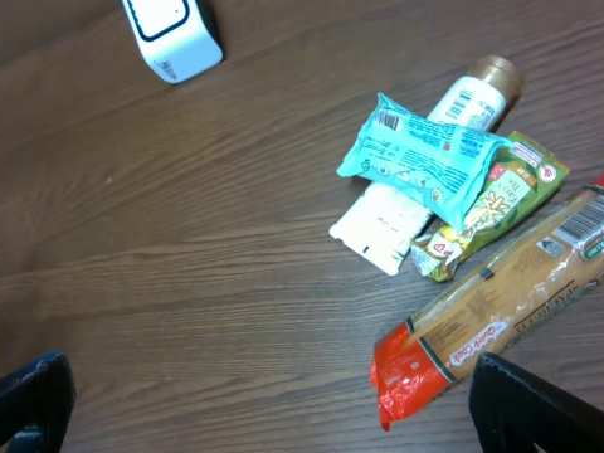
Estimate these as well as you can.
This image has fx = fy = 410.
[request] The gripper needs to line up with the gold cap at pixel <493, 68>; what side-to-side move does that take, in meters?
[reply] right by 0.19
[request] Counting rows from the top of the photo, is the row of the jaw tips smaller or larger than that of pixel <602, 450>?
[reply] smaller
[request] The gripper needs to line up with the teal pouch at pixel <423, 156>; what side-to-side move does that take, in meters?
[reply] right by 0.13
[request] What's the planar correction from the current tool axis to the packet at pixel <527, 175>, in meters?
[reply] right by 0.20, down by 0.03
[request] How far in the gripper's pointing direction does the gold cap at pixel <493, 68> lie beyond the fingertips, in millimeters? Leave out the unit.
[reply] 303
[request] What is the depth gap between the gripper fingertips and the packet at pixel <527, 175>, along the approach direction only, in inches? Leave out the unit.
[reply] 9
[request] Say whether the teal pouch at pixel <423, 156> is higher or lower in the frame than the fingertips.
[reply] higher
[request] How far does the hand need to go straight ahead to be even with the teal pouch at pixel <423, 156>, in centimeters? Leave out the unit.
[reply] 27
